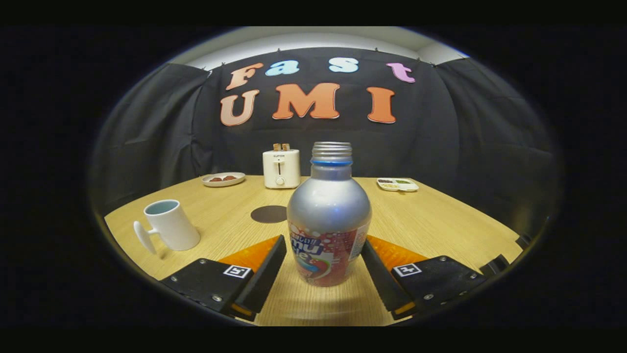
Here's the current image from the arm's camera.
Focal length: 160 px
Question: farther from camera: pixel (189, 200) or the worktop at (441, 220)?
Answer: Pixel (189, 200) is more distant.

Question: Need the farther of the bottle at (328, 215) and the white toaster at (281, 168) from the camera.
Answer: The farther one is the white toaster.

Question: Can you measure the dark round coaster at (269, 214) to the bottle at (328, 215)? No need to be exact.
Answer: roughly 300mm

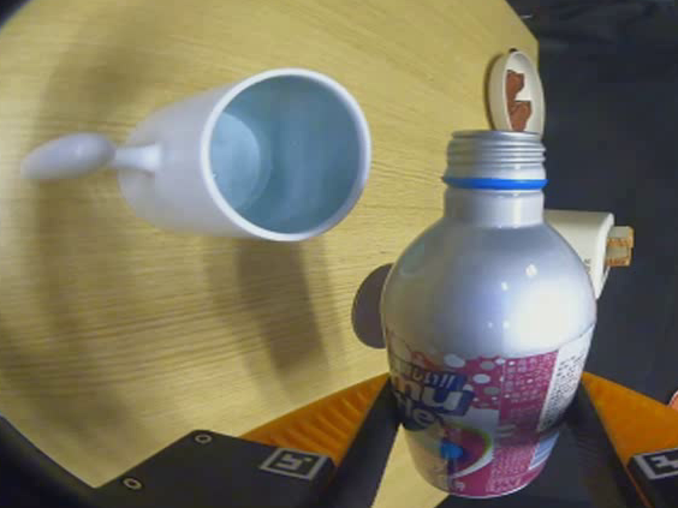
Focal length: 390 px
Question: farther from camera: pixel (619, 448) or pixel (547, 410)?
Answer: Pixel (547, 410) is more distant.

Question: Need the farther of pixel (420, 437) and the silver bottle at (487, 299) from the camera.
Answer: The farther one is pixel (420, 437).

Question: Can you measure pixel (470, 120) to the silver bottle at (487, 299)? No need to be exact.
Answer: roughly 425mm

